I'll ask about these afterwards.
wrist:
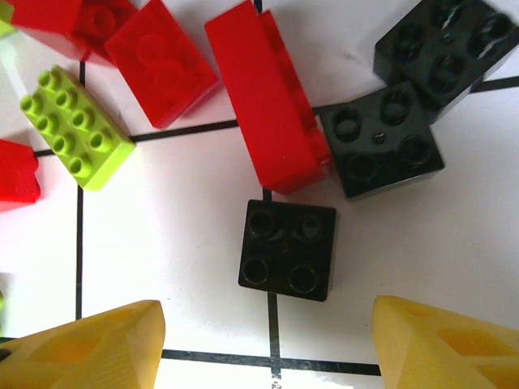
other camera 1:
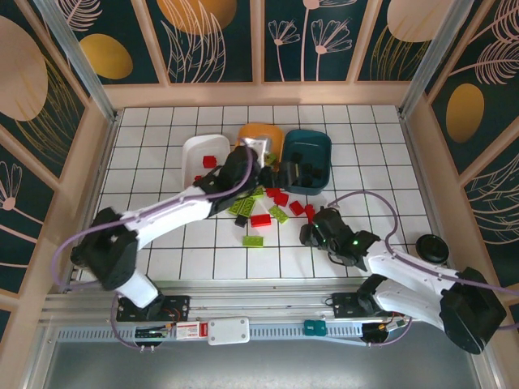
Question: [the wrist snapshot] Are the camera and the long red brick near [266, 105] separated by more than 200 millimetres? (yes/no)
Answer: No.

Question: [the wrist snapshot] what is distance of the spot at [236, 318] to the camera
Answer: 132 millimetres.

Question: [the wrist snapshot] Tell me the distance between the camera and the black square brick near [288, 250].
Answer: 110 millimetres.

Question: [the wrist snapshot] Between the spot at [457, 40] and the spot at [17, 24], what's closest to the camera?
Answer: The spot at [457, 40].

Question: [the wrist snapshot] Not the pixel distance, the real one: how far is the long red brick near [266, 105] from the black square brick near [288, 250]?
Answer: 49 millimetres.

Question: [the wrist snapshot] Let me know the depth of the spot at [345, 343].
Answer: 118 millimetres.

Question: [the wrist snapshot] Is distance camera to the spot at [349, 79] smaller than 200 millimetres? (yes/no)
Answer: Yes.

